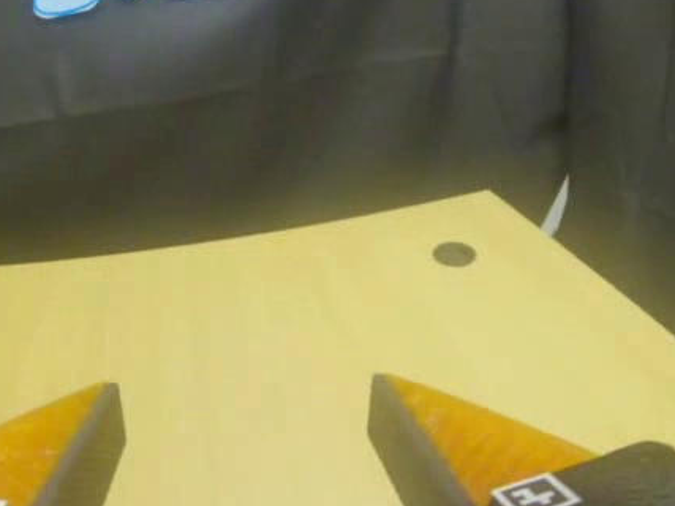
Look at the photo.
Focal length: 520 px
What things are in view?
A table, dark fabric and gripper fingers
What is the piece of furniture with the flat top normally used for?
Putting things on
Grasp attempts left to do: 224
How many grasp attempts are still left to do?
224 grasp attempts
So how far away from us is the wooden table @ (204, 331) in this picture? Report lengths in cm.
About 47.1 centimetres.
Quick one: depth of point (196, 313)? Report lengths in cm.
About 49.3 centimetres.
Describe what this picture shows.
Two gripper fingers with orange inner surfaces reach over a bare, light yellowish tabletop with a dark round spot near its far corner, and dark fabric hangs behind it.
